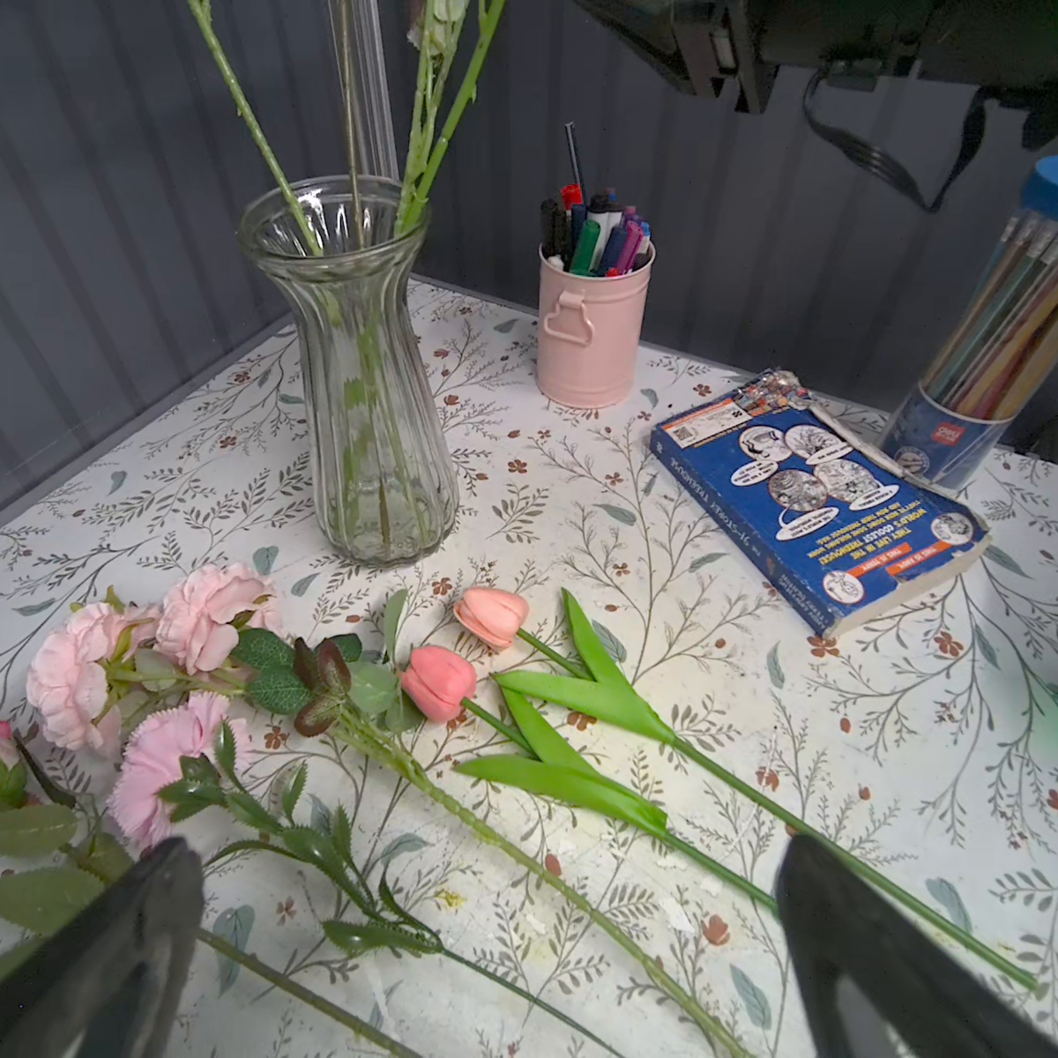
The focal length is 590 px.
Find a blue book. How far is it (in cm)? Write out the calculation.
Position in the image: (850, 531)
Edge pixels: (730, 391), (916, 595)
Size in the image = √((916 − 730)² + (595 − 391)²) = 276 px
Actual size ≈ 19.7 cm
Distance from the camera = focal length × actual size / size in the image = 590 × 19.7 / 276 = 42.1 cm
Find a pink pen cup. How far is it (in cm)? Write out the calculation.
Position in the image: (592, 310)
Edge pixels: (590, 408), (596, 277)
Size in the image = √((596 − 590)² + (408 − 277)²) = 131 px
Actual size ≈ 10.8 cm
Distance from the camera = focal length × actual size / size in the image = 590 × 10.8 / 131 = 48.6 cm
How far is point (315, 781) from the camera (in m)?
0.332
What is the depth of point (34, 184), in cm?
44.0
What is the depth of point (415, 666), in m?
0.339
